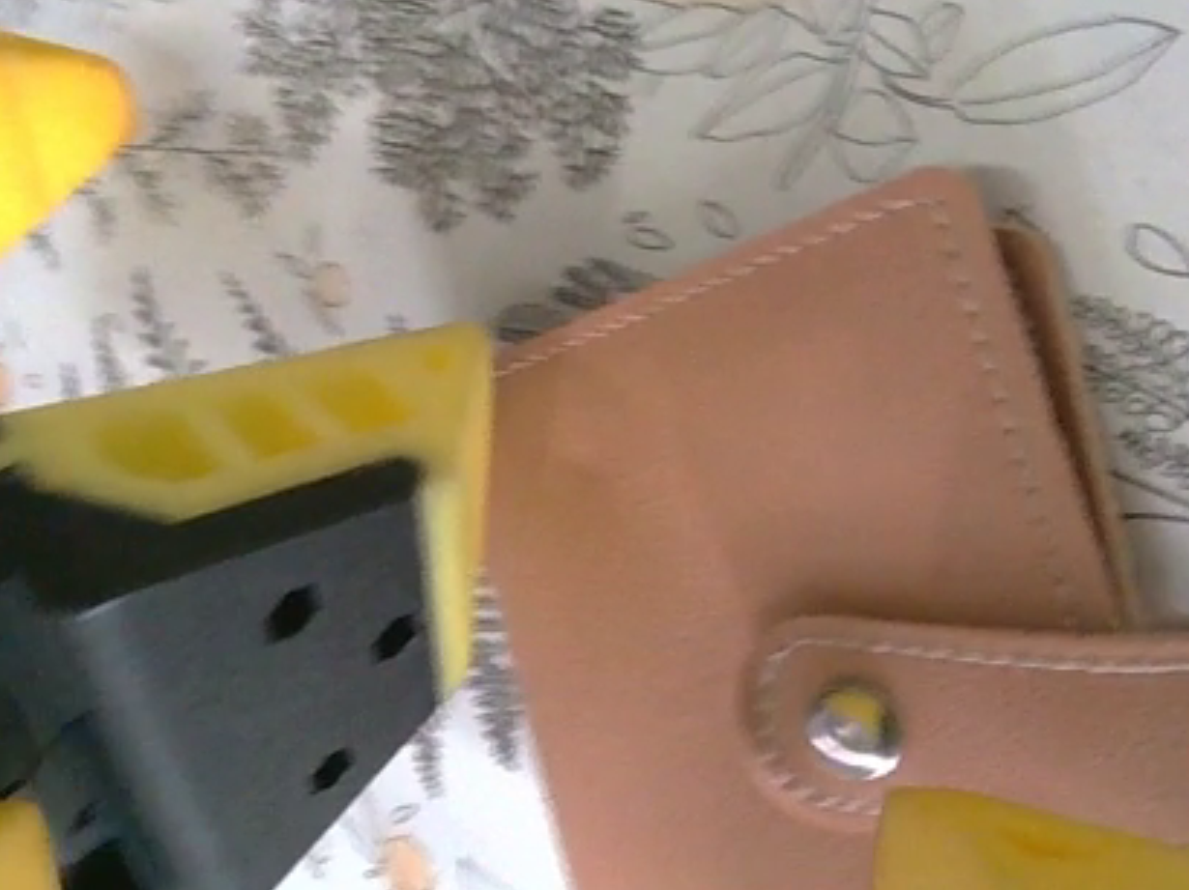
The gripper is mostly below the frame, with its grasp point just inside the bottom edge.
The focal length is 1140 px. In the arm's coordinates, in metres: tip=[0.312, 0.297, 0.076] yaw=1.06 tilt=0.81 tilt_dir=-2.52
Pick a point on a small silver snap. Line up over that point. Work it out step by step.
Small silver snap: pixel (854, 726)
Where the gripper would land: (750, 694)
Gap right in the image ≈ 0.012 m
Gap up in the image ≈ 0.000 m
Image right, in the arm's axes = (cos(yaw), sin(yaw)) = (cos(1.06), sin(1.06)) = (0.489, 0.872)
Image up, in the arm's axes = (-sin(yaw), cos(yaw)) = (-0.872, 0.489)
Move = gap right * image right + gap up * image up = 0.012 * (0.489, 0.872) + 0.000 * (-0.872, 0.489) = (0.006, 0.010) m
Goal = tip + move = (0.312, 0.297) + (0.006, 0.010) = (0.318, 0.307) m
Length of the move = sqrt(0.006^2 + 0.010^2) = 0.012 m
Lined up before the move (within 0.02 m)? 0.012 < 0.02, so yes
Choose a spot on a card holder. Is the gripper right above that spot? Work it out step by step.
Card holder: pixel (813, 572)
Where the gripper would land: (750, 694)
Gap right in the image ≈ 0.006 m
Gap up in the image ≈ 0.015 m
Image right, in the arm's axes = (cos(yaw), sin(yaw)) = (cos(1.06), sin(1.06)) = (0.489, 0.872)
Image up, in the arm's axes = (-sin(yaw), cos(yaw)) = (-0.872, 0.489)
Move = gap right * image right + gap up * image up = 0.006 * (0.489, 0.872) + 0.015 * (-0.872, 0.489) = (-0.010, 0.013) m
Goal = tip + move = (0.312, 0.297) + (-0.010, 0.013) = (0.302, 0.310) m
Length of the move = sqrt((-0.010)^2 + 0.013^2) = 0.016 m
Lined up (within 0.02 m)? 0.016 < 0.02, so yes
